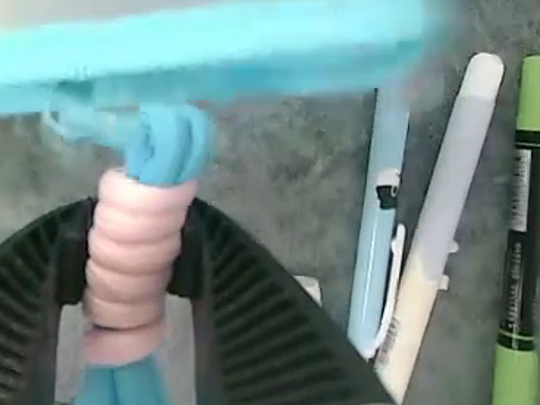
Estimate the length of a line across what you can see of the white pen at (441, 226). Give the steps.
True size ≈ 1.3 cm
Opposite edges: (418, 220), (456, 231)
Size in pixels = √((456 - 418)² + (231 - 220)²) = 40 px
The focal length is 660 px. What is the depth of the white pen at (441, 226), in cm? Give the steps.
Depth = focal length · true size / size in pixels = 660 · 1.3 / 40 = 21.4 cm
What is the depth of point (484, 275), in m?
0.233
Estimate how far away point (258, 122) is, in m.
0.230
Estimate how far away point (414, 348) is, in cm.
22.6
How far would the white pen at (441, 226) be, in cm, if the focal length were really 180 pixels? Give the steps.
Depth = focal length · true size / size in pixels = 180 · 1.3 / 40 = 5.8 cm
